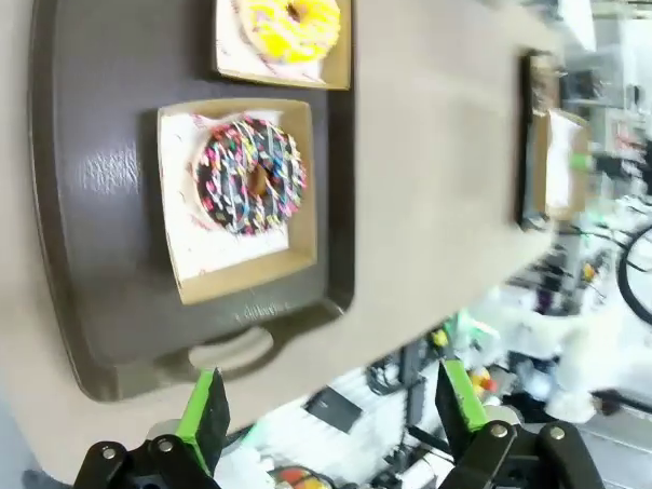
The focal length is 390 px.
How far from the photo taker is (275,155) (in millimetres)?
300

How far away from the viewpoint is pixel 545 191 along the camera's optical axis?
440 mm

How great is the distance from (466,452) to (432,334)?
837 millimetres

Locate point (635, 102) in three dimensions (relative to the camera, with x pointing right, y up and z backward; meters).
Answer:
(2.694, 1.258, -2.471)

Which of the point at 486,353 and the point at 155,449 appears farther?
the point at 486,353

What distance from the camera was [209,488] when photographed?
0.244ft

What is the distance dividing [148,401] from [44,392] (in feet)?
0.319

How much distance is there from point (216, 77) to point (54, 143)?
13.9 cm

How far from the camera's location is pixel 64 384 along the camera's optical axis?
253mm

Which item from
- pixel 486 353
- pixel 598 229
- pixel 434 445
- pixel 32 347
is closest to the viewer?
pixel 32 347

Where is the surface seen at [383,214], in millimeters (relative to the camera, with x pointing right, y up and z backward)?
(69, 36, -463)

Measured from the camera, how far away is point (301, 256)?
0.360 meters

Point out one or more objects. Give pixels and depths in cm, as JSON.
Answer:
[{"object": "sprinkled donut", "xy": [250, 175], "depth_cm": 29.3}, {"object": "yellow donut", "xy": [293, 18], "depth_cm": 28.5}]

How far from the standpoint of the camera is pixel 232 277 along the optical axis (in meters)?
0.316

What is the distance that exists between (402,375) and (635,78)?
139.75 inches

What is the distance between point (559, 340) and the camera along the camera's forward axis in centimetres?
84.2

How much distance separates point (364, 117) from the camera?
0.411 meters

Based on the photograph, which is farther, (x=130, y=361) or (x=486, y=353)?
(x=486, y=353)
